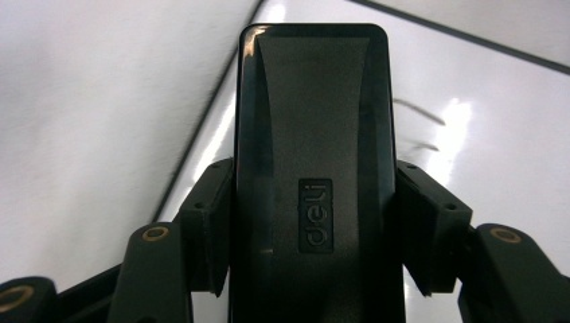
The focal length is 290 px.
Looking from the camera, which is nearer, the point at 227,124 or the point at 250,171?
the point at 250,171

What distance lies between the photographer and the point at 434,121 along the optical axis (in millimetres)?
119

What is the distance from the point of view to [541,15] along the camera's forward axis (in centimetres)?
12.9

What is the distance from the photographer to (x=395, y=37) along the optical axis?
0.415 ft

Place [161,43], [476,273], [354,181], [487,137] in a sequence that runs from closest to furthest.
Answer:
1. [476,273]
2. [354,181]
3. [487,137]
4. [161,43]

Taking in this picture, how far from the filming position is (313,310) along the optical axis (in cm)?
7.3

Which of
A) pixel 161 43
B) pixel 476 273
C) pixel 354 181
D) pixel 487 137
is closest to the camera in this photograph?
pixel 476 273

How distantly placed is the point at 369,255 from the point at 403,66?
86 mm

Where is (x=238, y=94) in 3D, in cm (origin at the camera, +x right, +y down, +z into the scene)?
(-1.3, -1.9, 8.5)

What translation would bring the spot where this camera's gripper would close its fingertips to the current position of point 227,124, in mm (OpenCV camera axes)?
(-34, -23, 11)

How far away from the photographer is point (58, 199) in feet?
0.416

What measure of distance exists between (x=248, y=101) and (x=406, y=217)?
0.053 m

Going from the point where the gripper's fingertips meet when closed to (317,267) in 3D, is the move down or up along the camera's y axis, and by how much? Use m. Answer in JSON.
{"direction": "down", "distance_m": 0.019}

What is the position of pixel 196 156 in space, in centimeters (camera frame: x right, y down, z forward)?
(-3.7, -0.2, 12.3)

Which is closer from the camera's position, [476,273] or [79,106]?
[476,273]

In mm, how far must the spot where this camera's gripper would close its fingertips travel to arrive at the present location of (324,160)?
35

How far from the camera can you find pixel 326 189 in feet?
0.256

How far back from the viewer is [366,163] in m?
0.079

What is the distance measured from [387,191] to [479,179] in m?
0.061

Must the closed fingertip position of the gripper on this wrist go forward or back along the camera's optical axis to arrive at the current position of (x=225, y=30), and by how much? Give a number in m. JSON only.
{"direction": "forward", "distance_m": 0.024}

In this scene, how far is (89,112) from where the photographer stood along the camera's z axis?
0.438 ft

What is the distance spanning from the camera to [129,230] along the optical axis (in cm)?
12.3

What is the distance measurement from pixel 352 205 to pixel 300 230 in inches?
0.60

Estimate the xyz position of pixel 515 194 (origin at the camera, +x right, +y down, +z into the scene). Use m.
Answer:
(0.090, 0.013, 0.113)

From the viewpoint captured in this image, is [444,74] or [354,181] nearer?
[354,181]
